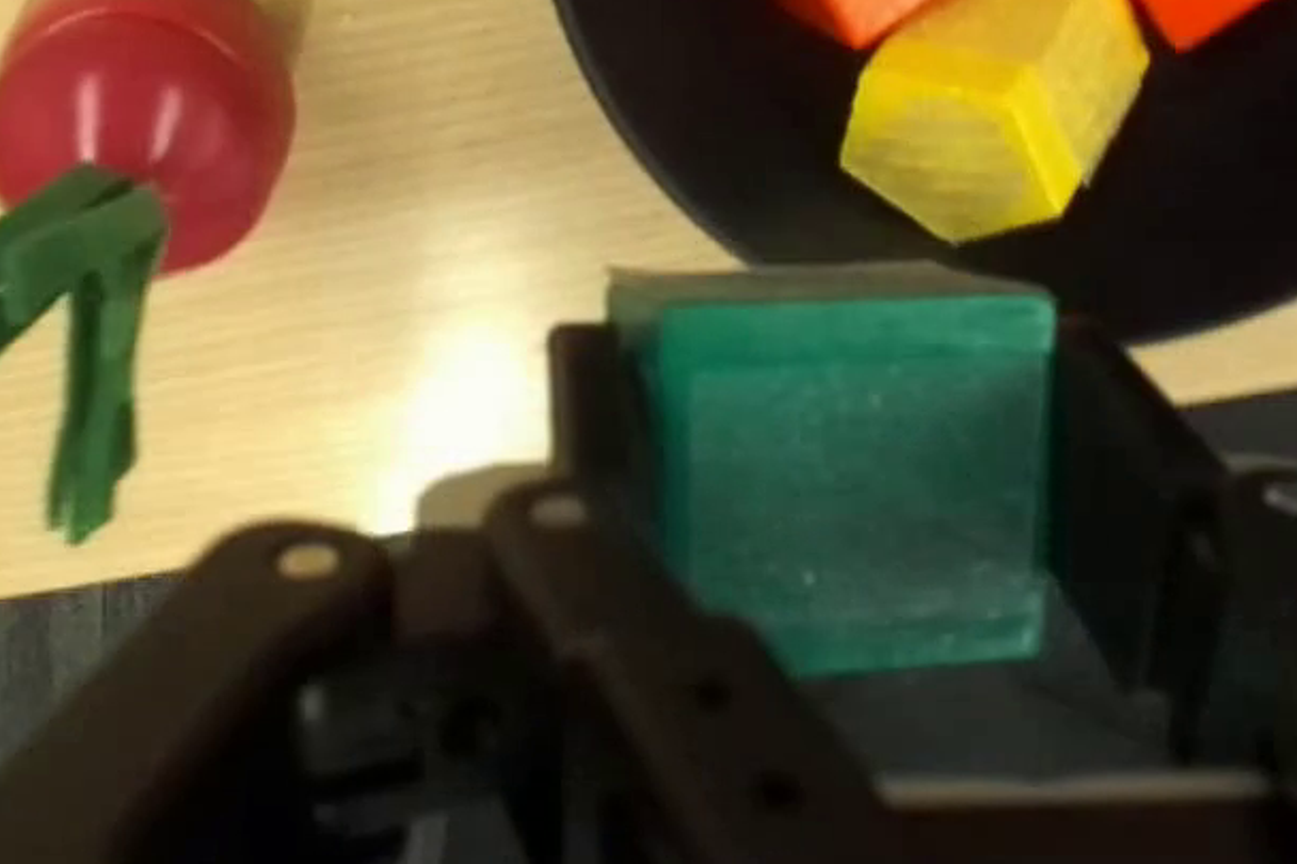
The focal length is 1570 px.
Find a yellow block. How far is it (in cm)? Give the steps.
Position in the image: (997, 86)
Edge pixels: (915, 19), (1103, 152)
Span in the image = √((1103 - 915)² + (152 - 19)²) = 230 px
Actual span ≈ 3.8 cm
Distance = focal length × actual span / span in the image = 1570 × 3.8 / 230 = 25.9 cm
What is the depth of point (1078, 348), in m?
0.151
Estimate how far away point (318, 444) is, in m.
0.345
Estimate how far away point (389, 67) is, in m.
0.302
